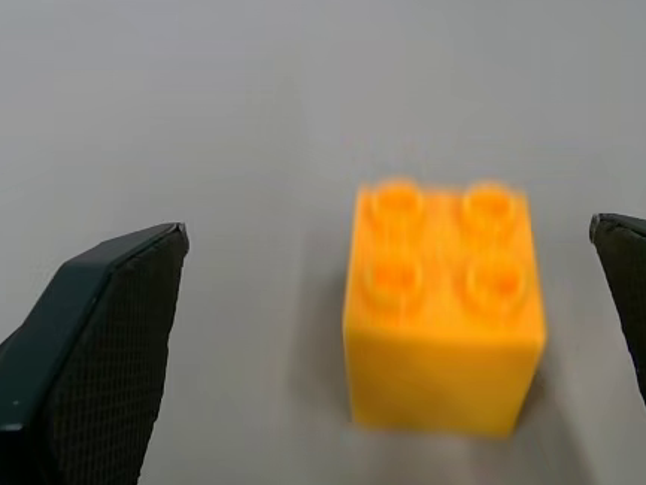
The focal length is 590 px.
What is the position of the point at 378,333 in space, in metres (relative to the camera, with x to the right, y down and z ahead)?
(0.009, 0.015, 0.100)

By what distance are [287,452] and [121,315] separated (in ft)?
0.187

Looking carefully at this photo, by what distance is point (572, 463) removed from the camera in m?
0.112

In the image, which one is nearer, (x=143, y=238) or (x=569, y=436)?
(x=143, y=238)

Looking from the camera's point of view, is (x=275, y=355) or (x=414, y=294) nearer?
(x=414, y=294)

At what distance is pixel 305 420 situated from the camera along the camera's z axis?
4.77 inches

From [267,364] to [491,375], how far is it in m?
0.048

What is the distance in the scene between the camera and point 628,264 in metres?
0.089

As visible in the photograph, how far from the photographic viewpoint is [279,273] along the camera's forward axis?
0.465 feet

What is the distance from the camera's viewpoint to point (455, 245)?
10.9 centimetres

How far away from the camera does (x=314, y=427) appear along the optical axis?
120 millimetres

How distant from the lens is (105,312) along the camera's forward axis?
68 mm

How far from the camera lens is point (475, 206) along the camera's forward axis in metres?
0.111

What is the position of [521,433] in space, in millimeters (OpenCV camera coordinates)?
(39, 38, 117)

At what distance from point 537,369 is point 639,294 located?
44 mm

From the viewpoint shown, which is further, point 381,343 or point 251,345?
point 251,345

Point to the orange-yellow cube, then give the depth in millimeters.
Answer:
[443,323], 100 millimeters
